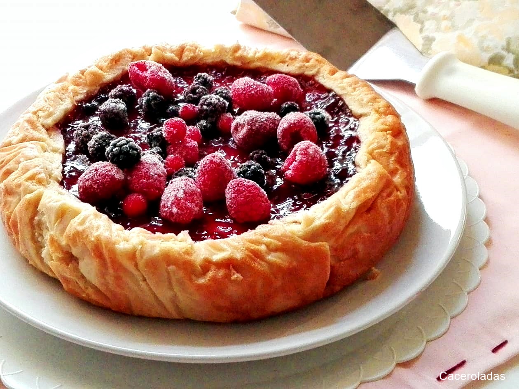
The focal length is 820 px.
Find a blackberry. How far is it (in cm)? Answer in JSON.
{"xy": [123, 152], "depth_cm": 43.2}
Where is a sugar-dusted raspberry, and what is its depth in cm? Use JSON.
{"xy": [213, 176], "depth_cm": 42.4}
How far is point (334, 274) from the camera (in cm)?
40.6
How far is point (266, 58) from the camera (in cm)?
54.6
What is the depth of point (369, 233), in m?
0.414
